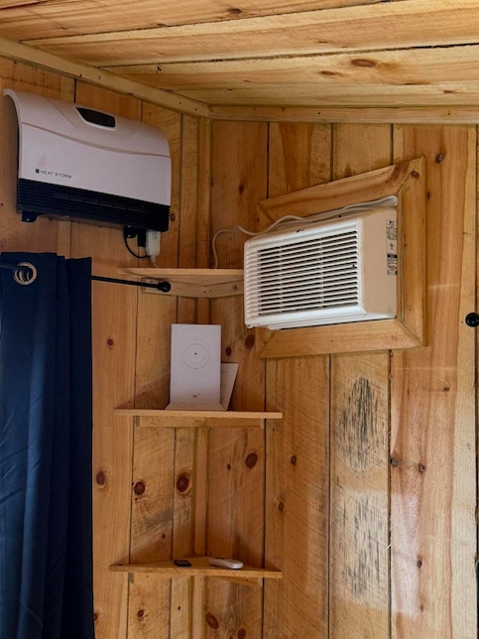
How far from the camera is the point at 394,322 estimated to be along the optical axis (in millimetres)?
1974

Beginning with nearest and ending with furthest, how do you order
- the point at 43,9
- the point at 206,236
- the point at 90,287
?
the point at 43,9, the point at 90,287, the point at 206,236

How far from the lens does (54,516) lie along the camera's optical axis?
1.89 meters

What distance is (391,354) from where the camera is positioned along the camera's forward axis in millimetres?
2017

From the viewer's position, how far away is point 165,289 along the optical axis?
2263 millimetres

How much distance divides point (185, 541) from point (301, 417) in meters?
0.51

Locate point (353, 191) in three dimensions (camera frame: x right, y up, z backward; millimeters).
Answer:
(306, 345, -2125)

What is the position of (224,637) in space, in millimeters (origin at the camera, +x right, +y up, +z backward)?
(-43, -925, -2233)

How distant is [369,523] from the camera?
79.4 inches

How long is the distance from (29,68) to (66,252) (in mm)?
489

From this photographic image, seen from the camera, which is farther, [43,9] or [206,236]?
[206,236]

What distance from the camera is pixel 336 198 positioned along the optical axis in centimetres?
216

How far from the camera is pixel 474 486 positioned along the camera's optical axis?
6.03ft

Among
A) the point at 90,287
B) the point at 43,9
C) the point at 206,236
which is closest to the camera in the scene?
the point at 43,9

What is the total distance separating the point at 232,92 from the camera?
2.21 meters

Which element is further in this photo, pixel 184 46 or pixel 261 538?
pixel 261 538

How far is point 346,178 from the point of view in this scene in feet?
7.05

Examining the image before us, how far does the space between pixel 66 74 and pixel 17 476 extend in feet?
3.56

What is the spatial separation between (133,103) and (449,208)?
96cm

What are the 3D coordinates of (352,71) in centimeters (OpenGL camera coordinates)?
(26, 57, -182)

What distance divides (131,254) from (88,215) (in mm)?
228

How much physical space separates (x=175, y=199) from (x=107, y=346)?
503 mm

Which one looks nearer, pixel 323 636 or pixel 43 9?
pixel 43 9
